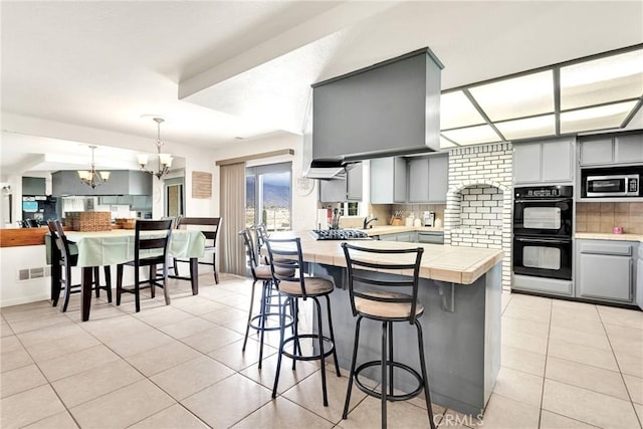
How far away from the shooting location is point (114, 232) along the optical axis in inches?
150

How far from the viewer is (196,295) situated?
164 inches

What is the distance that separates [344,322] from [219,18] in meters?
2.20

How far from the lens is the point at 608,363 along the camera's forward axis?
2.37m

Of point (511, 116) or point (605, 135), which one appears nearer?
point (511, 116)

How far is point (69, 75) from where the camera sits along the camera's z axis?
265 centimetres

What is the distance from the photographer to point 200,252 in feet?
13.9

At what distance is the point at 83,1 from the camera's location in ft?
5.58

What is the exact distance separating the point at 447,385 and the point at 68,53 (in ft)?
11.5

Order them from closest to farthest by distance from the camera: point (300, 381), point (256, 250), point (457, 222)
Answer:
point (300, 381) < point (256, 250) < point (457, 222)

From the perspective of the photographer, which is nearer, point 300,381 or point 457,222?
point 300,381

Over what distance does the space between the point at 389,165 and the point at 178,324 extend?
3.94 metres

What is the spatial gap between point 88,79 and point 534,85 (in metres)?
3.85

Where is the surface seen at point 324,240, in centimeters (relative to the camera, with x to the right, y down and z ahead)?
(2, 24, 282)

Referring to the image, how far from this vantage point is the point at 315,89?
2.50 meters

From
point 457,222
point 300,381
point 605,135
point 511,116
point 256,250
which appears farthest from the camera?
point 457,222

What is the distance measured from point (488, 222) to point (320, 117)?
3884 millimetres

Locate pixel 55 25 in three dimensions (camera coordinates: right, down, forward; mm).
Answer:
(-1690, -1201, 1928)

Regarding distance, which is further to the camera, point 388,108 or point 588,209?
point 588,209

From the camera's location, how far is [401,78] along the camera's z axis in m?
2.06

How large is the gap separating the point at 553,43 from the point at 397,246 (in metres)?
1.69

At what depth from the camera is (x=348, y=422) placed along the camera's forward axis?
1677mm

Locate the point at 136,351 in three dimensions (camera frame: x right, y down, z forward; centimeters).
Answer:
(-155, 114, 254)
